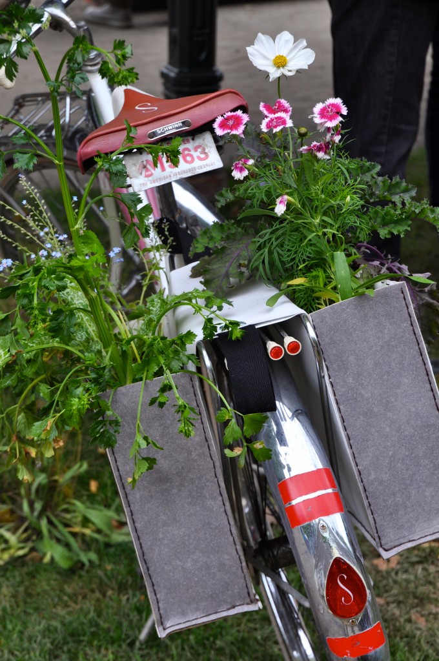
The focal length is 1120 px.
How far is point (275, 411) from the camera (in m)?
1.38
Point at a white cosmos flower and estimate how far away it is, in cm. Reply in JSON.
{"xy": [279, 54], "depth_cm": 141.1}
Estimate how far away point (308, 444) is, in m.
1.36
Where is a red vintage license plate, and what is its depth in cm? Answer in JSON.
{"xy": [164, 170], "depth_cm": 151.1}
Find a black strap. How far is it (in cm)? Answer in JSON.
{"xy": [248, 372], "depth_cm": 133.2}
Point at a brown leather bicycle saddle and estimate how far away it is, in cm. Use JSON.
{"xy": [157, 119], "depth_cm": 153.3}
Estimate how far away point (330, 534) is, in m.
1.31
